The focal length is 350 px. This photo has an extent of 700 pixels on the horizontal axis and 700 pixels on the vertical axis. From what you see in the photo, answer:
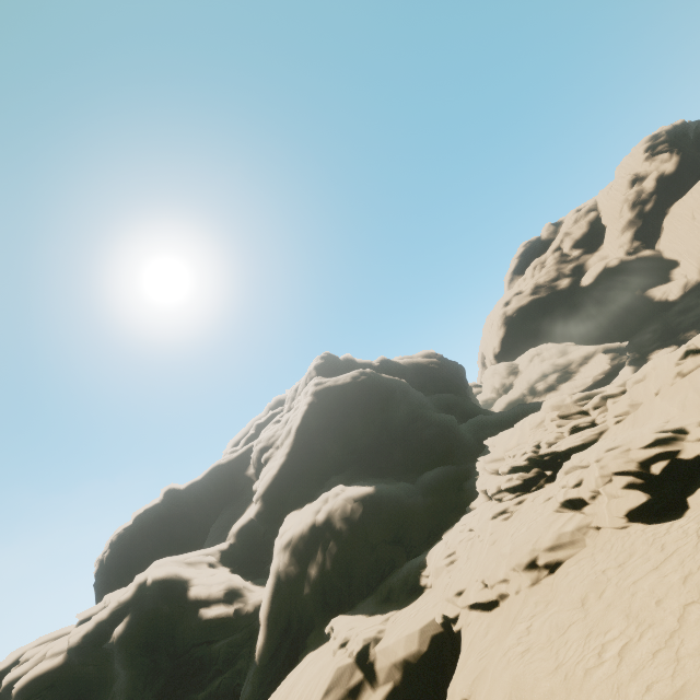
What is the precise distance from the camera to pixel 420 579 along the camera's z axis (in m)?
19.0

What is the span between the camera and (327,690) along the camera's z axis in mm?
14352

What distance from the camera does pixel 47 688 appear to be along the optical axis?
80.4 ft

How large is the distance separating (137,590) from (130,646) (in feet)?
11.7

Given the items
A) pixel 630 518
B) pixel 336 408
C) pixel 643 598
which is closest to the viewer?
pixel 643 598

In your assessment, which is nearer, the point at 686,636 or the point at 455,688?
the point at 686,636

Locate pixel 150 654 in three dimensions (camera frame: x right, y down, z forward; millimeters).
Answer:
(-12529, 19120, 21969)

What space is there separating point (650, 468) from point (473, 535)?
9.92 m

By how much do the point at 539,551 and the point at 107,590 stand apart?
53.6 metres

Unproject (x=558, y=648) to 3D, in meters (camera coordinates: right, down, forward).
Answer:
(4.31, 6.17, 7.25)

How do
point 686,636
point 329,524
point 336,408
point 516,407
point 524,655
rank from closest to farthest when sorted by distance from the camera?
point 686,636 < point 524,655 < point 329,524 < point 336,408 < point 516,407

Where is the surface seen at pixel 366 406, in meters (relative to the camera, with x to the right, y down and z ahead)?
(1.99, 6.60, 41.03)

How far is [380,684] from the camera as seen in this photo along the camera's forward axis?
13773 mm

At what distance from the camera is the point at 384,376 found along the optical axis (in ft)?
155

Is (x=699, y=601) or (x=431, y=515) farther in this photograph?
(x=431, y=515)

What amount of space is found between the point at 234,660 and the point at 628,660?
27453 millimetres

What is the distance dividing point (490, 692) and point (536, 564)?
5010 mm

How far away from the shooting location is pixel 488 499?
21.3 metres

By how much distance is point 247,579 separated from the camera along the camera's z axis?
1171 inches

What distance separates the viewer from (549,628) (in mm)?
8141

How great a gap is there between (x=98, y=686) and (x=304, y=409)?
27.3 metres

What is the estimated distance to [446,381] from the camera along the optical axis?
61.0 meters

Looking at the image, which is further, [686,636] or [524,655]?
[524,655]
